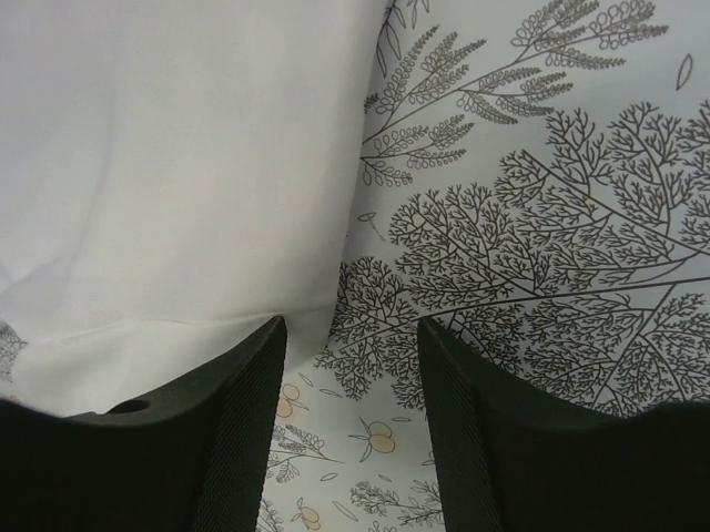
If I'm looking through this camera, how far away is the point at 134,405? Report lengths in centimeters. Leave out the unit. 7.6
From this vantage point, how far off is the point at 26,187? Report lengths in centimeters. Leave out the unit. 20.9
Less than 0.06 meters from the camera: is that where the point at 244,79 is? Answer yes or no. no
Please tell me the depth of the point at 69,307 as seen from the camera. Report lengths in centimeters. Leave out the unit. 19.3
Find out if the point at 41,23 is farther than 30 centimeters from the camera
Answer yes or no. no
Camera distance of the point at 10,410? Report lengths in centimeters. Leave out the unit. 3.6
